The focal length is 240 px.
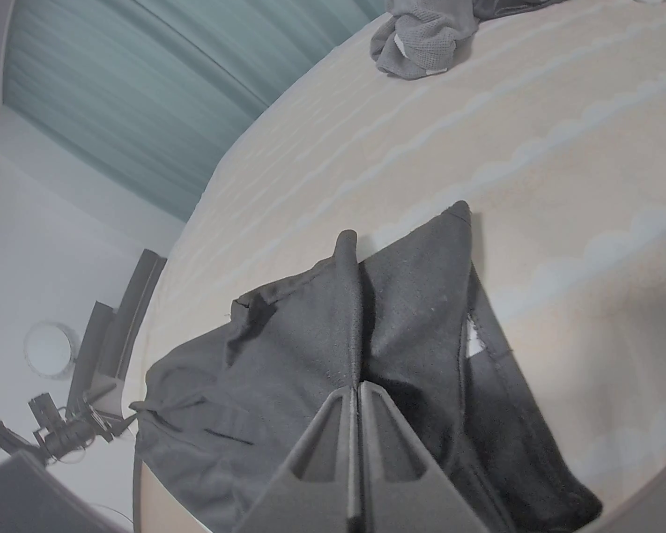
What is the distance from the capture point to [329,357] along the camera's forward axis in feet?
0.441

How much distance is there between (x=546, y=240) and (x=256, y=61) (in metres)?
1.629

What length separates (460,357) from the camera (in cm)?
9.3

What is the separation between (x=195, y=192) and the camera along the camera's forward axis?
201.1cm

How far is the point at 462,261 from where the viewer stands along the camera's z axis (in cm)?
10.4

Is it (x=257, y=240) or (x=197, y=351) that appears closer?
(x=197, y=351)

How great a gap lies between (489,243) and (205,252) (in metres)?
0.520

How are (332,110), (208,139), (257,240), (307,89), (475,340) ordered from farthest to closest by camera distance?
(208,139) > (307,89) > (332,110) > (257,240) > (475,340)

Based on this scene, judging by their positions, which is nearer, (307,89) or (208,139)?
(307,89)

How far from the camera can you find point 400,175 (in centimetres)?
17.9

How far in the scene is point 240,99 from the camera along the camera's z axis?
129.9 centimetres

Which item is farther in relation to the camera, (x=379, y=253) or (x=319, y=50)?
(x=319, y=50)

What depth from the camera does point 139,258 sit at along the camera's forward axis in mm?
1975

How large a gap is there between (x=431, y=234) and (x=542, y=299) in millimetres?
61

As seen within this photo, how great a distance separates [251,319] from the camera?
7.66 inches

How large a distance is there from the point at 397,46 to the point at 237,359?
40.0 cm

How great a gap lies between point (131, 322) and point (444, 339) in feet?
8.268

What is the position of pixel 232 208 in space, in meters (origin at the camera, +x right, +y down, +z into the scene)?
(-0.218, -0.123, 0.496)

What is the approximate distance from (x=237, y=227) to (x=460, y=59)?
0.403m

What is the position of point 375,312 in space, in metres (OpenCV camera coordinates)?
(0.022, 0.024, 0.122)

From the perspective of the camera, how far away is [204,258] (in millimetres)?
480

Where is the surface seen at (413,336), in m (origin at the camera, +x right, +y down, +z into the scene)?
(0.037, 0.032, 0.105)

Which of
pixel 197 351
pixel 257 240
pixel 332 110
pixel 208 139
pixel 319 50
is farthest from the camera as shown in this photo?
pixel 208 139
